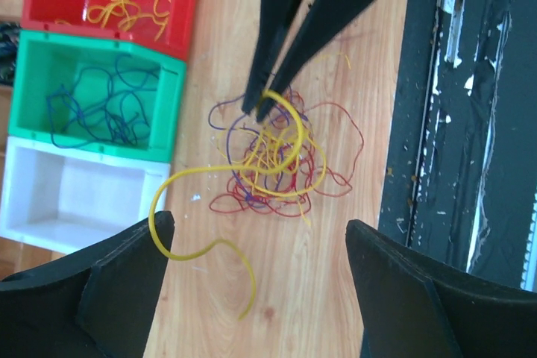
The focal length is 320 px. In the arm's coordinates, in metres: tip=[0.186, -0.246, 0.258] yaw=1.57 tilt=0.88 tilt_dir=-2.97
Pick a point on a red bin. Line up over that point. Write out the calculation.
Red bin: at (152, 22)
Spot straight below the gripper: (303, 196)
Offset right in the image ~ -0.196 m
Offset up in the image ~ 0.219 m
Image right, in the arm's axes = (cos(yaw), sin(yaw)) = (cos(1.57), sin(1.57)) = (0.001, 1.000)
Image up, in the arm's axes = (-sin(yaw), cos(yaw)) = (-1.000, 0.001)
Move = offset right * image right + offset up * image up = -0.196 * (0.001, 1.000) + 0.219 * (-1.000, 0.001) = (-0.219, -0.196) m
Goal = tip + move = (0.186, -0.246) + (-0.219, -0.196) = (-0.033, -0.442) m
Length of the move = sqrt((-0.219)**2 + (-0.196)**2) = 0.294 m
Lined up already (within 0.02 m)? 0.294 >= 0.02, so no
